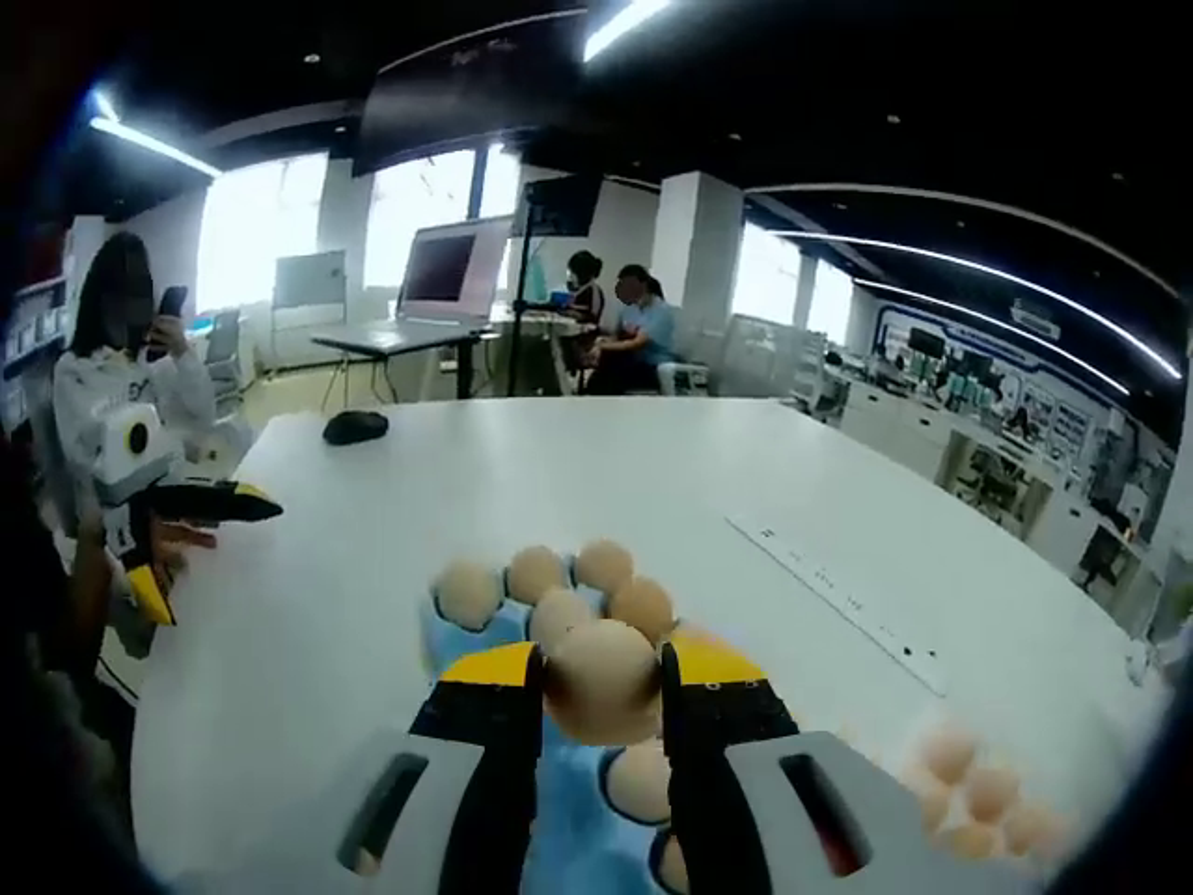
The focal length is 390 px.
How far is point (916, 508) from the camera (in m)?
0.51
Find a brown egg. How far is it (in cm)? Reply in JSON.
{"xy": [535, 569], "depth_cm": 23.3}
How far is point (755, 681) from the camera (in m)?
0.08
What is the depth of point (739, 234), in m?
3.93
